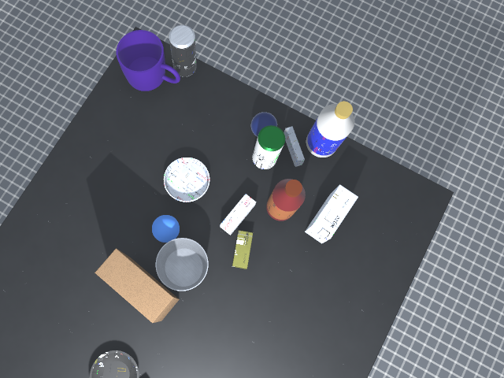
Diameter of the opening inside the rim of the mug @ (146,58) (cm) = 9.1 cm
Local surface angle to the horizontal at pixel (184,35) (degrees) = 0 deg
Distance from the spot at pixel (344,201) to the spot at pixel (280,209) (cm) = 13.3 cm
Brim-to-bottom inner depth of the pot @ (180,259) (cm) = 7.3 cm
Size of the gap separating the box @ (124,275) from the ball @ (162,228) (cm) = 6.2 cm
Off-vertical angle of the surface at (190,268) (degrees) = 90 deg
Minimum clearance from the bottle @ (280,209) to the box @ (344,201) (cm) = 4.0 cm
